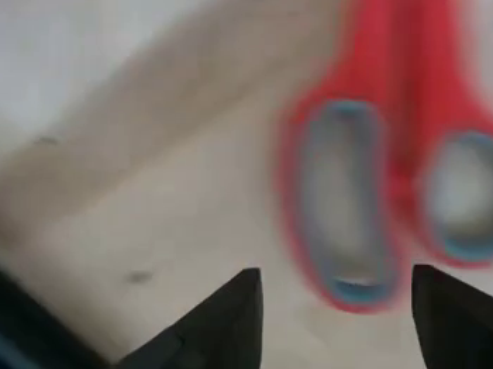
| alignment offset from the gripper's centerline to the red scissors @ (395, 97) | Right 1.8 cm, up 3.9 cm. |
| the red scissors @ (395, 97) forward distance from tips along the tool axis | 3.0 cm. |
